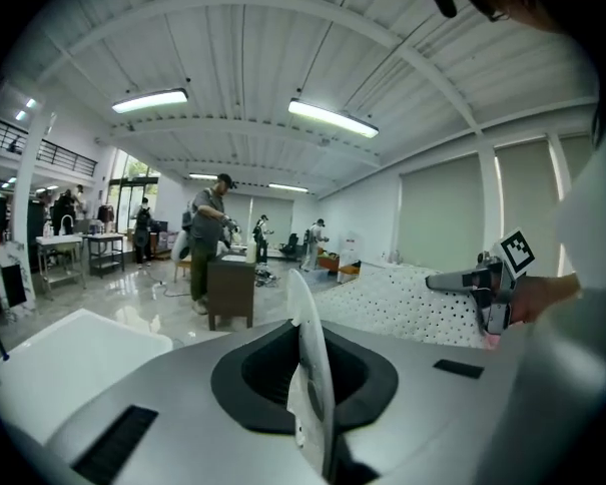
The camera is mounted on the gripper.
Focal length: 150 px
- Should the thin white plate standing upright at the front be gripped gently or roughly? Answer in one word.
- Gently
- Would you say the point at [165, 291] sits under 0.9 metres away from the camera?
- No.
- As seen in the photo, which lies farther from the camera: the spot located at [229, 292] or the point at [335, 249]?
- The point at [335, 249].
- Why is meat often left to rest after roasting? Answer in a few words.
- To keep it juicy
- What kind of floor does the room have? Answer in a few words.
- A shiny, pale floor
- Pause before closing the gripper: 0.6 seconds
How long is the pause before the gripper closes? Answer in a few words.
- 0.6 seconds
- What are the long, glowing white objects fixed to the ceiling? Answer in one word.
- Lights
